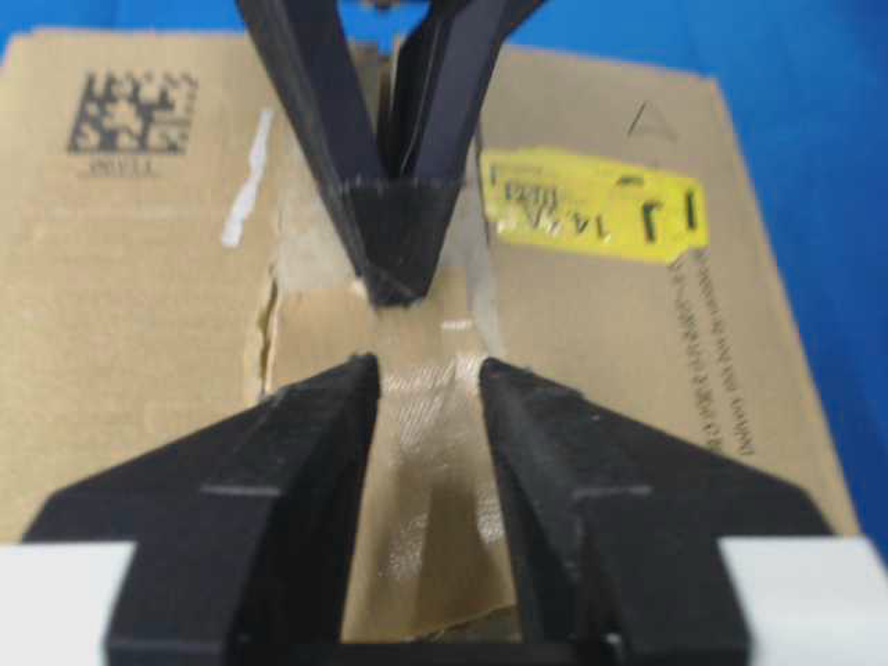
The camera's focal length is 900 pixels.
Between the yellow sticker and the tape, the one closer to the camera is the tape.
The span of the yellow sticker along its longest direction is 0.059 meters.
